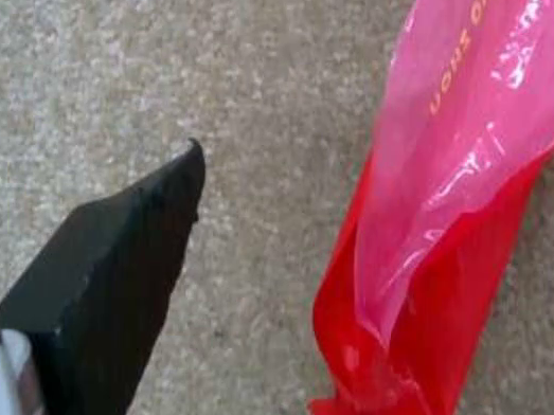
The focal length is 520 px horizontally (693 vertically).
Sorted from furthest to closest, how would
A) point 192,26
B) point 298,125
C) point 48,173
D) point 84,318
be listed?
1. point 48,173
2. point 192,26
3. point 298,125
4. point 84,318

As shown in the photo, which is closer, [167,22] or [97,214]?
[97,214]

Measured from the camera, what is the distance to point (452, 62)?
0.11 m

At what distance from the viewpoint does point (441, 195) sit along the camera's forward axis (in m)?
0.11

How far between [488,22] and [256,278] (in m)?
0.10

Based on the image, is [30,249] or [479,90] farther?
[30,249]

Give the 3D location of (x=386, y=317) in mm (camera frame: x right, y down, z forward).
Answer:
(23, 17, 106)

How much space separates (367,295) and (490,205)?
0.110 feet

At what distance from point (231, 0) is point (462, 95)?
0.11 m

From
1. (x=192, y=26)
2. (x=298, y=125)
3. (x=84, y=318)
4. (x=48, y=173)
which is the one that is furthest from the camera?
(x=48, y=173)

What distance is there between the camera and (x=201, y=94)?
195 mm

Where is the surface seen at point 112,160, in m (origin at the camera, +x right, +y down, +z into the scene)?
(-0.062, -0.014, 0.210)

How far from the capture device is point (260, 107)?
0.604 ft

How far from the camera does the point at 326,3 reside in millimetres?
176

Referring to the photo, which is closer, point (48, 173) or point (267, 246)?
point (267, 246)

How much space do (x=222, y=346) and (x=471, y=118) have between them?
4.27 inches

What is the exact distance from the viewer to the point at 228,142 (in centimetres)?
18.9

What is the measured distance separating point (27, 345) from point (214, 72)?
0.423 feet

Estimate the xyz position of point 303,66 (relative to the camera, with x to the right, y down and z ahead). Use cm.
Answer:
(1.0, -3.7, 17.8)

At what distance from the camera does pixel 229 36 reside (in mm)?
192

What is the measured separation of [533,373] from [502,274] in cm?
2.7

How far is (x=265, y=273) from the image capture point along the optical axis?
0.18 m

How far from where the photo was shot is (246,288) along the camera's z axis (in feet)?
0.59
